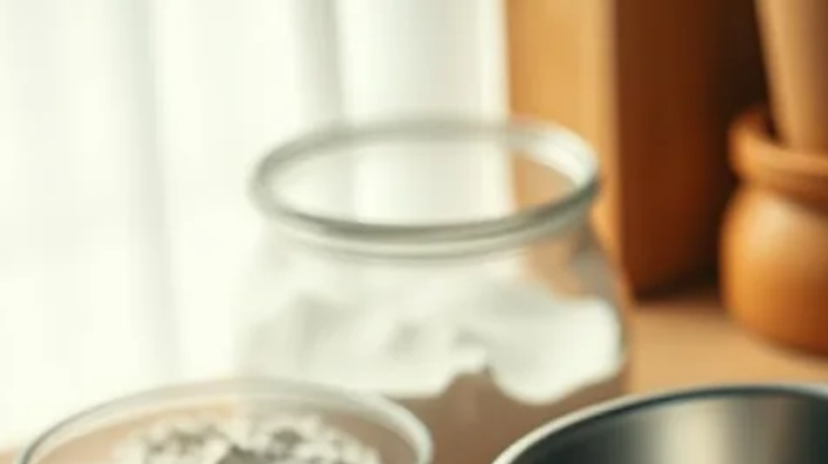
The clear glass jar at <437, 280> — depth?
0.945 meters.
